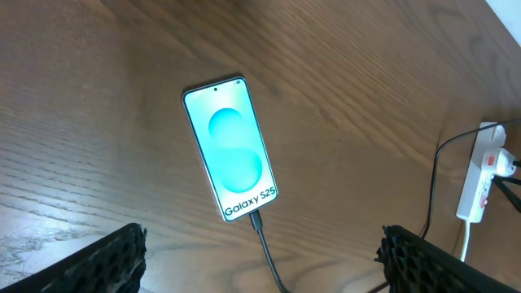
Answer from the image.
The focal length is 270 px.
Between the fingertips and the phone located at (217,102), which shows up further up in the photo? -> The phone located at (217,102).
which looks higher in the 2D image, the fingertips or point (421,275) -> The fingertips.
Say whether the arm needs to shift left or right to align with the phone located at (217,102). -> Left.
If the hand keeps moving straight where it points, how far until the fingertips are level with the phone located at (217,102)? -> 18.9 centimeters.
